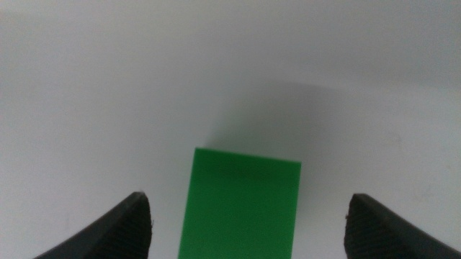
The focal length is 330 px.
Q: Tell me if the tool tip is pointed at the green cube seen at (x=239, y=226) with no more than 3 cm of miss. Return JSON.
A: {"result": true}
Q: how far away is the green cube seen at (x=239, y=226) from the camera in this shot
I need it in cm. Round it. Return JSON.
A: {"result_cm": 14}
